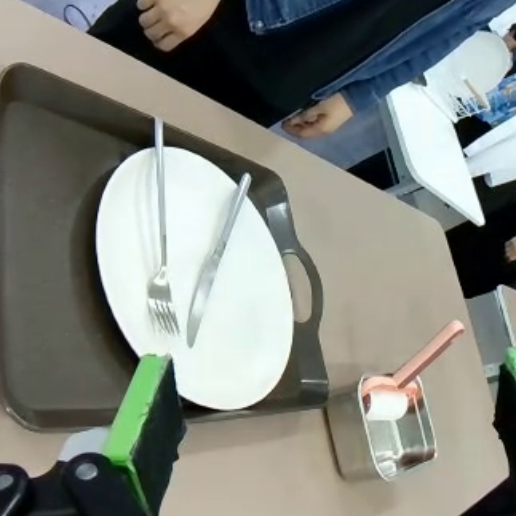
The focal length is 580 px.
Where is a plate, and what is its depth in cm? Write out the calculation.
Position in the image: (234, 365)
Opposite edges: (132, 155), (256, 402)
Span in the image = √((256 - 132)² + (402 - 155)²) = 276 px
True span ≈ 25.2 cm
Distance from the camera = focal length × true span / span in the image = 580 × 25.2 / 276 = 53.0 cm
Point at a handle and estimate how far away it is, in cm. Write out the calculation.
Position in the image: (454, 328)
Opposite edges: (396, 383), (460, 322)
Span in the image = √((460 - 396)² + (383 - 322)²) = 88 px
True span ≈ 10.5 cm
Distance from the camera = focal length × true span / span in the image = 580 × 10.5 / 88 = 69.2 cm
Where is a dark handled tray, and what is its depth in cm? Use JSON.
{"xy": [64, 360], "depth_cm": 38.4}
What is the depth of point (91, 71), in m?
0.522
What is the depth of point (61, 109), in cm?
45.6
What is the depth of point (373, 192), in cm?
103.8
